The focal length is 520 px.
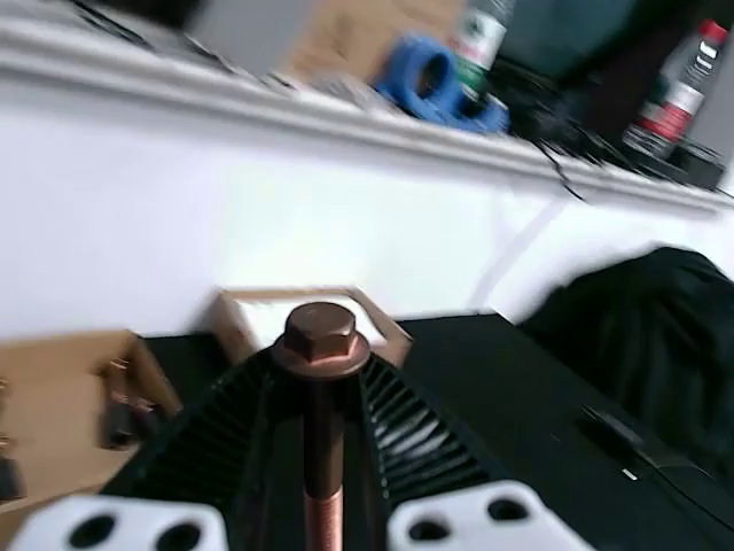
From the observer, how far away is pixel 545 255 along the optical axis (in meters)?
0.813

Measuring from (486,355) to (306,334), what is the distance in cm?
58.5

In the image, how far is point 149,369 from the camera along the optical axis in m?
0.421

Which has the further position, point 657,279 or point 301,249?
point 657,279

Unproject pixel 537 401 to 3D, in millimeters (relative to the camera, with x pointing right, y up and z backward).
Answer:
(210, -154, -610)

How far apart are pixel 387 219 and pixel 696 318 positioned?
54.9 cm

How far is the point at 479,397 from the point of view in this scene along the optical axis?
576 millimetres

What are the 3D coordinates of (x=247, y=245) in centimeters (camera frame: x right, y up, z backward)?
(-10.7, 2.3, -51.0)

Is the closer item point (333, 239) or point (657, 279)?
point (333, 239)

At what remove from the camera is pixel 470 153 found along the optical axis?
60.9cm

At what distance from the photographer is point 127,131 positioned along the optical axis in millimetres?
403

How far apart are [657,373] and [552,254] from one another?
0.752 feet

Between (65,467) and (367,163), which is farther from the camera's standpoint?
(367,163)

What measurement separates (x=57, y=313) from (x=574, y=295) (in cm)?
76.3

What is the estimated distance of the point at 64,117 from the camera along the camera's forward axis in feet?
1.231

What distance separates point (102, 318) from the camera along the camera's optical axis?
0.466 meters

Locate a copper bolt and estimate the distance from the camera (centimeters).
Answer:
(321, 390), 11.5 centimeters

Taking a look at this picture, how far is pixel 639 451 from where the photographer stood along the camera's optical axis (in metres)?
0.588
